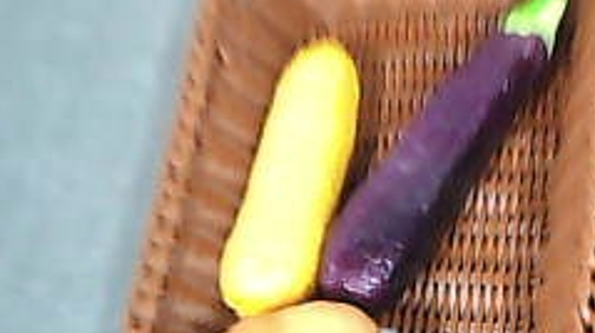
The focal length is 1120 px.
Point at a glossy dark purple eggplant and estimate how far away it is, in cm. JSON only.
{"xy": [389, 222], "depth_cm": 45.2}
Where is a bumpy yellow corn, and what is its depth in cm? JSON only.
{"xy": [307, 135], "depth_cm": 47.6}
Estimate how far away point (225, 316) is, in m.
0.470
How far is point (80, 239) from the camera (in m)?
0.541
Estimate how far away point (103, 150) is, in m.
0.559
